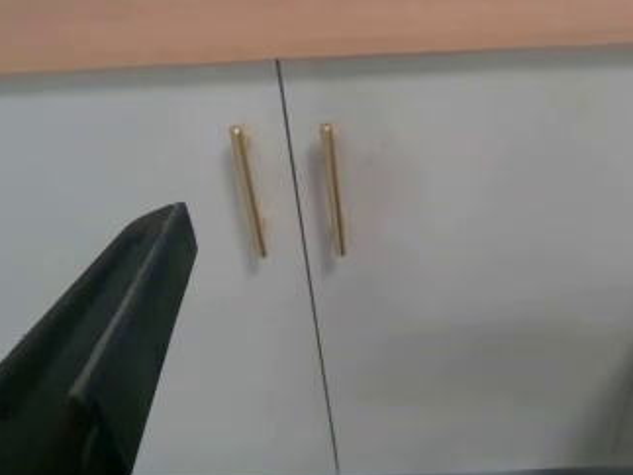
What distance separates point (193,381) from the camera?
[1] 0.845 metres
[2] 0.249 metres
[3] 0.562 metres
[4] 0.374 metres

1

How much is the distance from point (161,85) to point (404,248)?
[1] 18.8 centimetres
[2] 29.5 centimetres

2

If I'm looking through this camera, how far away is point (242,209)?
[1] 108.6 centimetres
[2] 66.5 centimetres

2

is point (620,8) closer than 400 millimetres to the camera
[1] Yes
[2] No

2

